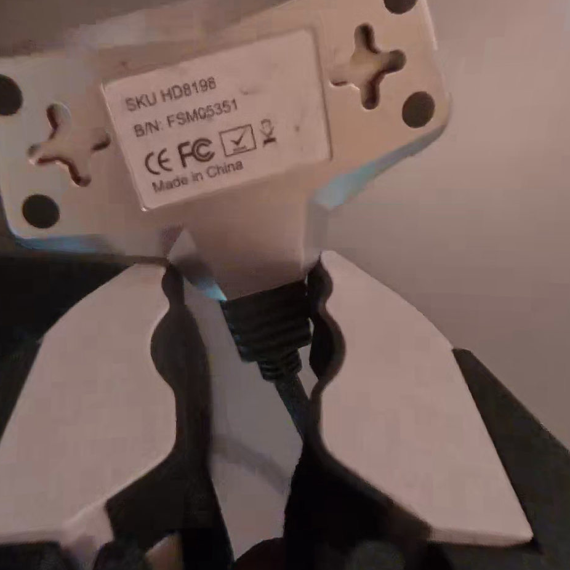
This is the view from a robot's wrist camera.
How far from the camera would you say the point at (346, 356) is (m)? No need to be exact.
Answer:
0.09 metres
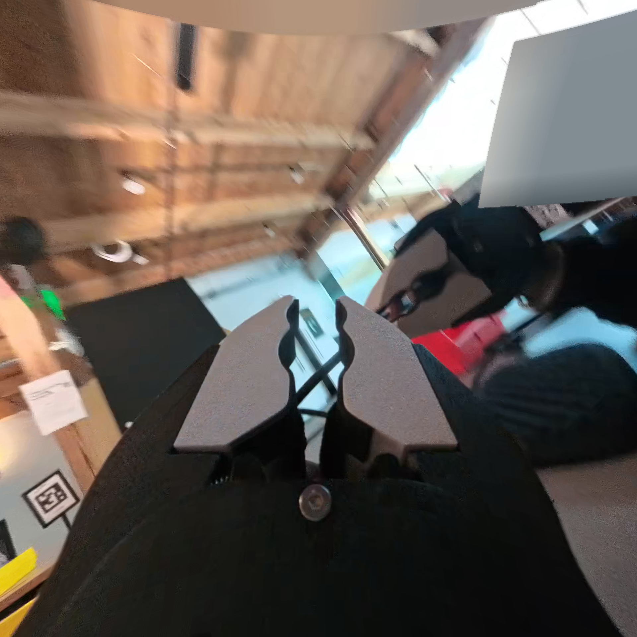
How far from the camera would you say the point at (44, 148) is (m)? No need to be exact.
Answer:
2.17 metres
